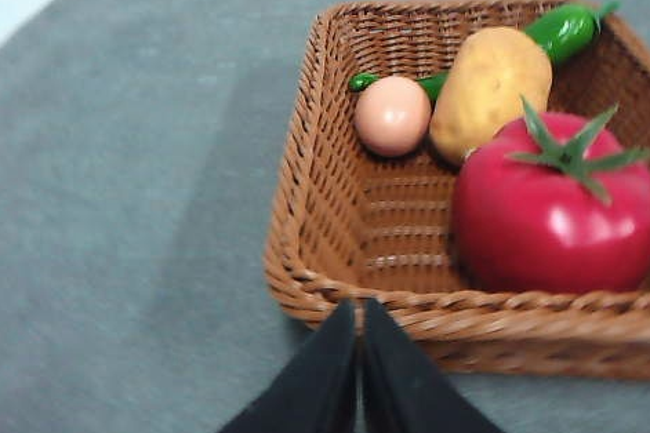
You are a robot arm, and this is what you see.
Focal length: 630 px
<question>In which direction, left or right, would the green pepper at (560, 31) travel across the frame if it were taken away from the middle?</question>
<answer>Right</answer>
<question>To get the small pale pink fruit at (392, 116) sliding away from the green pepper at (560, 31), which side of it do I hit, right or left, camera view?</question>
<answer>Right</answer>
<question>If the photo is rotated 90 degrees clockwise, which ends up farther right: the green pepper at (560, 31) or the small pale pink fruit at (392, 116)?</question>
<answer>The green pepper</answer>
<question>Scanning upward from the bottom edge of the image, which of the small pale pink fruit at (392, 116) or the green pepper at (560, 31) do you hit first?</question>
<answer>The small pale pink fruit</answer>
